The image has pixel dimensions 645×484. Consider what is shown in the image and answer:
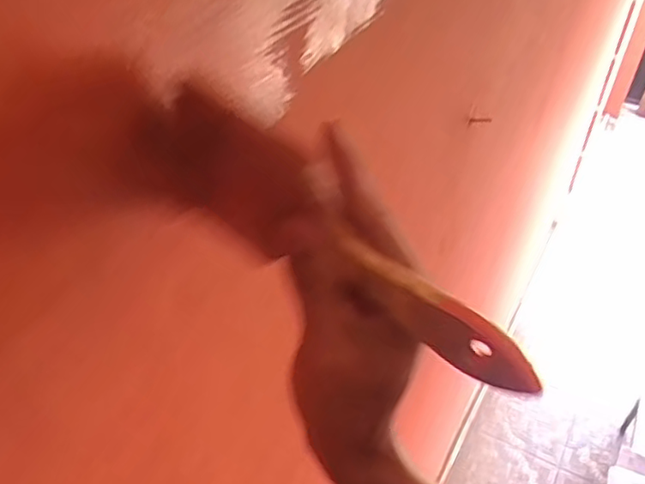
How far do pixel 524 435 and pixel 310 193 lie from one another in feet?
9.014

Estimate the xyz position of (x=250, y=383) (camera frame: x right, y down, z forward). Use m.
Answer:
(-0.053, 0.103, 0.464)

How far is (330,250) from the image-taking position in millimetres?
263

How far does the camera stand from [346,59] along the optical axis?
939 millimetres

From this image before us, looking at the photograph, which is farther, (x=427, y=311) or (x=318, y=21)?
(x=318, y=21)

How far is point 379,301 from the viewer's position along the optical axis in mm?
263

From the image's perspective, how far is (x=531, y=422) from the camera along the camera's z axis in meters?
2.745

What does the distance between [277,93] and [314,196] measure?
6.12 inches

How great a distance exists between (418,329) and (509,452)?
2.687 m

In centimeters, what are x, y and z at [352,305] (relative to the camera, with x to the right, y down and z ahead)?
(1.3, 2.7, 26.9)

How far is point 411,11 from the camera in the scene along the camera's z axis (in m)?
0.695

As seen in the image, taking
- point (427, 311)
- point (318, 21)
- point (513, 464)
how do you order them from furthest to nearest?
point (513, 464), point (318, 21), point (427, 311)

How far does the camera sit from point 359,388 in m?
0.264

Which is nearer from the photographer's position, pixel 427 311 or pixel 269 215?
pixel 427 311

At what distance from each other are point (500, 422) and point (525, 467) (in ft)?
0.667

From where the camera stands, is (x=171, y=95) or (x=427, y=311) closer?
(x=427, y=311)

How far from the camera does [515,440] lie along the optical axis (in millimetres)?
2711

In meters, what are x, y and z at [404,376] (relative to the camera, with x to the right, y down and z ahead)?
(0.036, 0.058, 0.273)

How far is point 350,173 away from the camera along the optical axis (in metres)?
0.267

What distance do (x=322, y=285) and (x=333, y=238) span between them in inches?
0.86

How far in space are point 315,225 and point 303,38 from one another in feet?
0.601

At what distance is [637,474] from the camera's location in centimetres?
223.9

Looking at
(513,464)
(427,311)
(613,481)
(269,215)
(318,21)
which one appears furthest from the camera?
(513,464)
